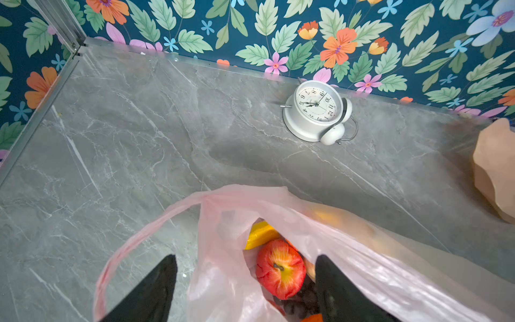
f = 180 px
Please identify which of the white alarm clock located at 315,108 and the apple located at 279,269 is nearest the camera.
That would be the apple.
What width must the gripper clear to close on the white alarm clock located at 315,108?
I'd estimate 12 cm.
